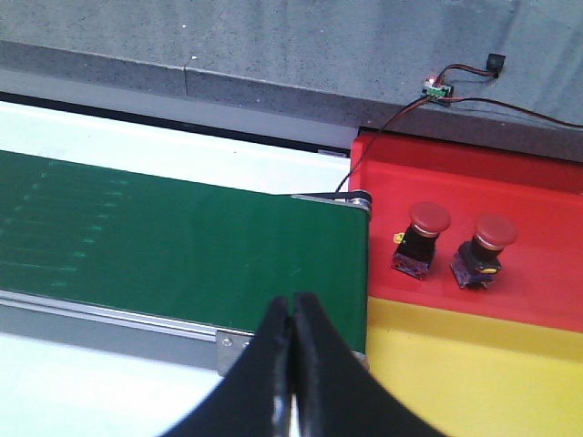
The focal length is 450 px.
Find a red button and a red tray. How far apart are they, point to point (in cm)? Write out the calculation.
Red button: at (428, 216), depth ≈ 41.7 cm
Red tray: at (405, 170), depth ≈ 58.3 cm
Offset across the image ≈ 6.0 cm
Depth offset = 58.3 - 41.7 = 16.6 cm
Total distance = sqrt(offset across the image^2 + depth offset^2) = sqrt(6.0^2 + 16.6^2) = 17.7 cm
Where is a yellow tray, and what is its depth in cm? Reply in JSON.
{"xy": [478, 375], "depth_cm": 39.1}
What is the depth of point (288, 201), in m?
0.43
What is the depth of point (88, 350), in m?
0.38
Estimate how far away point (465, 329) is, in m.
0.41
